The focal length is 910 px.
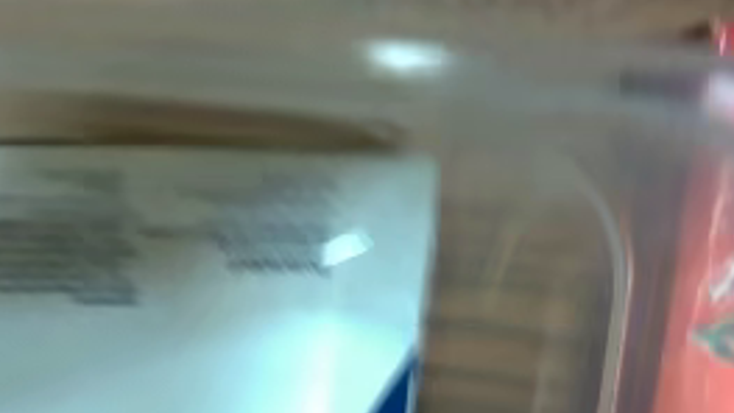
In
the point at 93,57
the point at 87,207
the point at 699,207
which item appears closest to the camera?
the point at 87,207

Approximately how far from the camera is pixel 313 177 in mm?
128

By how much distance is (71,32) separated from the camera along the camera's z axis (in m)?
0.166

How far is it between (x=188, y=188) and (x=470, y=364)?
8.2cm

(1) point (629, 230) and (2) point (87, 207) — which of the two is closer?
(2) point (87, 207)

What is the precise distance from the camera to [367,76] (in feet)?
0.579

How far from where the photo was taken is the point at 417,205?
13.2 centimetres

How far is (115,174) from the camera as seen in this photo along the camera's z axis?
0.121 m

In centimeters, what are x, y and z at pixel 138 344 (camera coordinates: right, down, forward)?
(-3.2, 1.9, 12.3)

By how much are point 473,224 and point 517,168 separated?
1.3 cm

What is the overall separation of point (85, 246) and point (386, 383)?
4.8cm

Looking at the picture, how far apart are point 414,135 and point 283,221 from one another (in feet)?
0.189

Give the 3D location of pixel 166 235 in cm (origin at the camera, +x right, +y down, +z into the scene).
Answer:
(-2.8, 0.4, 12.3)

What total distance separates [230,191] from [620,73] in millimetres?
91

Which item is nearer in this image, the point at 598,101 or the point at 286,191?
the point at 286,191

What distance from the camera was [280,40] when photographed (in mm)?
173

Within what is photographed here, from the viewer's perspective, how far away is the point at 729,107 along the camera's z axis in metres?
0.185

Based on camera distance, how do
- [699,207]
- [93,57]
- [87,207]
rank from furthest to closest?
1. [699,207]
2. [93,57]
3. [87,207]

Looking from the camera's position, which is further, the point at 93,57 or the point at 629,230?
the point at 629,230

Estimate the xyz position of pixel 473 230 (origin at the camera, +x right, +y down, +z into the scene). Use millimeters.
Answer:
(19, 5, 182)

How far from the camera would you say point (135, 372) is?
0.405ft

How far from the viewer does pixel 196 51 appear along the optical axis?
0.559ft

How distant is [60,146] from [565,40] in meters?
0.102
